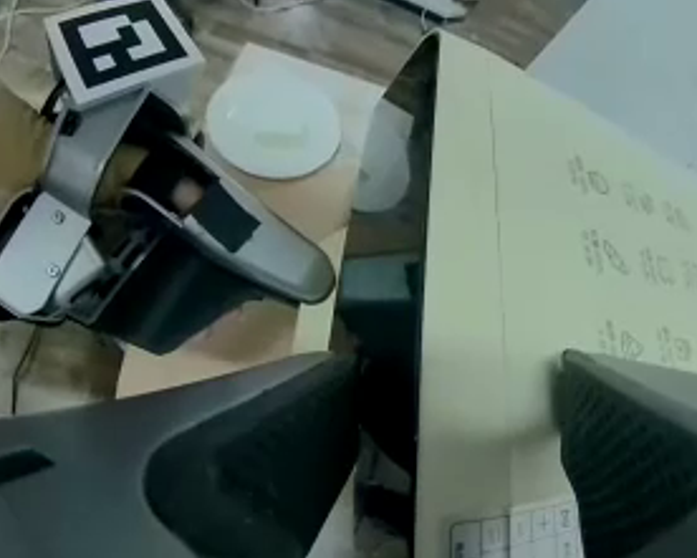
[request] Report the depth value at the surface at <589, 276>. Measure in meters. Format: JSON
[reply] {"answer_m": 0.104}
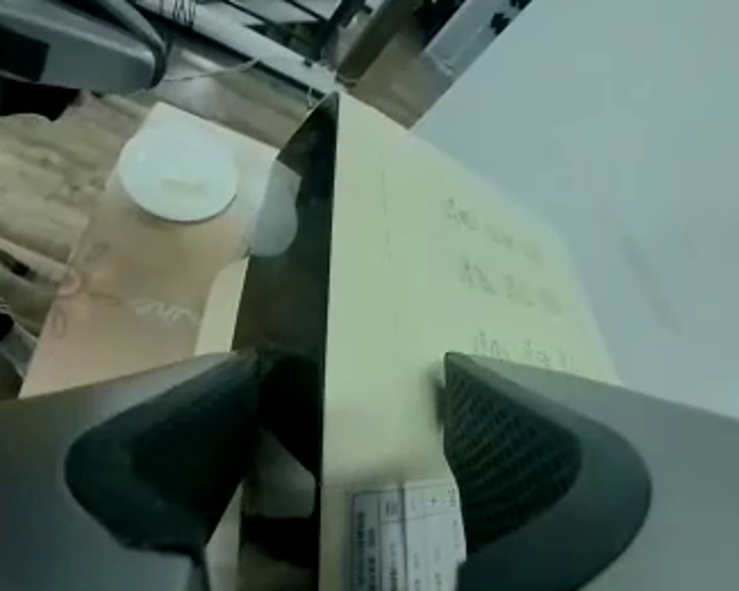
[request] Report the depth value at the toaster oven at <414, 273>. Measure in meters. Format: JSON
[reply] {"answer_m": 0.118}
